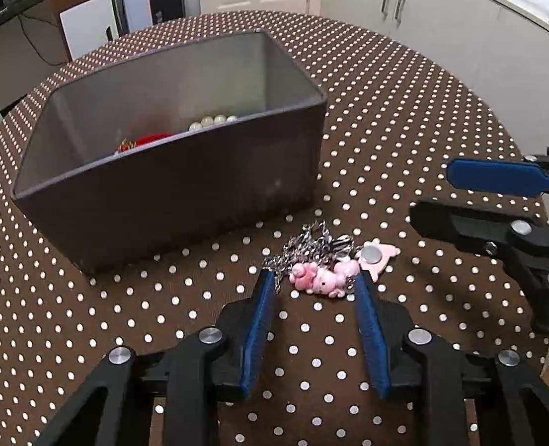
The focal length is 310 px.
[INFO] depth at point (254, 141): 4.6 inches
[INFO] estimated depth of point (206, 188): 5.0 inches
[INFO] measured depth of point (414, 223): 4.7 inches
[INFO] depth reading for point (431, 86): 9.8 inches
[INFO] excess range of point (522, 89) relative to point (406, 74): 11.9 inches
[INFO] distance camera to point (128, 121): 6.7 inches
